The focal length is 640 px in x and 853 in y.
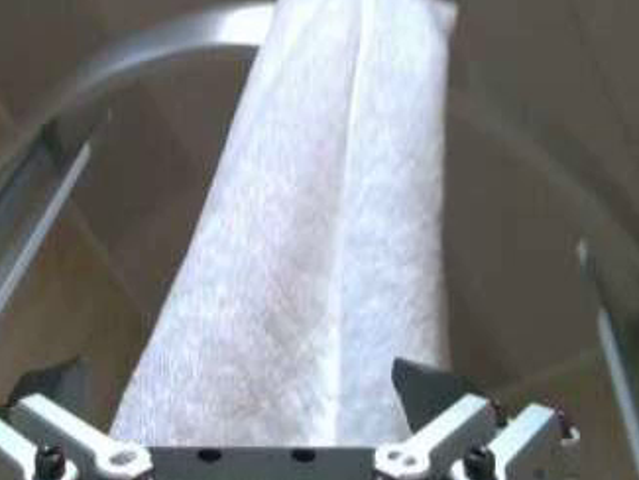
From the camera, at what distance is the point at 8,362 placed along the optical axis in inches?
39.85

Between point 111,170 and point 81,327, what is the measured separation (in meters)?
0.229

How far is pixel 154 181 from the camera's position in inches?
45.52

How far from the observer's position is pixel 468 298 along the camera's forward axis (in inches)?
46.45

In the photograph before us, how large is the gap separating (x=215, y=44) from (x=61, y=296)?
68.6 cm

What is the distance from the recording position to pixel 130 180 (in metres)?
1.159

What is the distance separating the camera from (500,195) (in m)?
1.080

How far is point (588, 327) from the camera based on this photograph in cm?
116.9

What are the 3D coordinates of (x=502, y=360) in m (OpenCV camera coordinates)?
(0.317, 0.156, 1.228)

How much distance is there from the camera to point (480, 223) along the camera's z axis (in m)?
1.109

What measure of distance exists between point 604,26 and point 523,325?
406mm

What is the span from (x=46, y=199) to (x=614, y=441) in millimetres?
917

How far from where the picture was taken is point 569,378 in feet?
3.970

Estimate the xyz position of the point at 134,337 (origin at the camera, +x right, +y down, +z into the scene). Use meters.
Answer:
(-0.368, 0.146, 1.258)

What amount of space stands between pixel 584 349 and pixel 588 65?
1.267 ft

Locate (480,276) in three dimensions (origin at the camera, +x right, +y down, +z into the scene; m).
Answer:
(0.266, 0.042, 1.157)

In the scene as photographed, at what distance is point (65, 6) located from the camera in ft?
3.393
